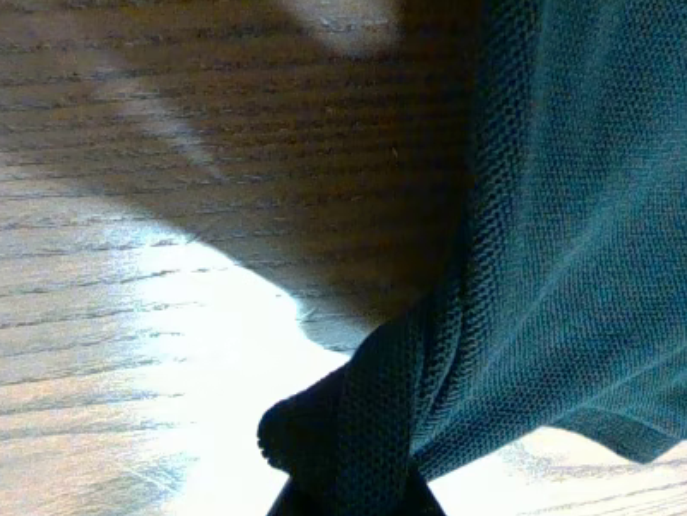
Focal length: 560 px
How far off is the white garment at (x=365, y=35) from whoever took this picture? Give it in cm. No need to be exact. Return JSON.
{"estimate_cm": null}
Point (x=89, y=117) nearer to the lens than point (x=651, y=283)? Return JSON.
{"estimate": true}
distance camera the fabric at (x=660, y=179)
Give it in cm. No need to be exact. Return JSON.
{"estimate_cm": 11}
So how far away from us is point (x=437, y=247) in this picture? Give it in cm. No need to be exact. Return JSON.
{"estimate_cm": 11}
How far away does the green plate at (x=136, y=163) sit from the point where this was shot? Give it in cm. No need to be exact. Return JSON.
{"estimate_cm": null}
